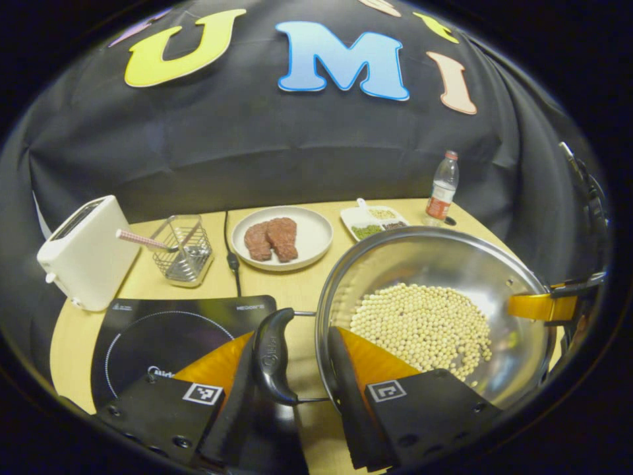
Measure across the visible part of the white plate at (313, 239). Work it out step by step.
Actual size ≈ 20.1 cm
Edge pixels: (231, 238), (331, 238)
Size in pixels = 331 − 231 = 100 px
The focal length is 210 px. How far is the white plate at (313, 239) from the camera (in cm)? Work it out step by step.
Depth = focal length × actual size / size in pixels = 210 × 20.1 / 100 = 42.2 cm
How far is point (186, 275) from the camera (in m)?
0.324
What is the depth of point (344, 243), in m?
0.418
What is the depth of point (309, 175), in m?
0.522
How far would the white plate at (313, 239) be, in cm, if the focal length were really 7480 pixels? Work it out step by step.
Depth = focal length × actual size / size in pixels = 7480 × 20.1 / 100 = 1503.5 cm
